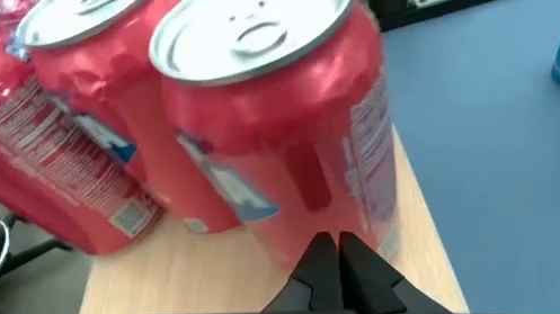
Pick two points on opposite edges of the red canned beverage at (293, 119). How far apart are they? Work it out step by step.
True size ~ 5.4 cm
Opposite edges: (182, 130), (386, 111)
Size in pixels = sqrt((386 - 182)**2 + (130 - 111)**2) = 205 px
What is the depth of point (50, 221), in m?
0.178
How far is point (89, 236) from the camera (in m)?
0.193
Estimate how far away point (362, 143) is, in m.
0.097
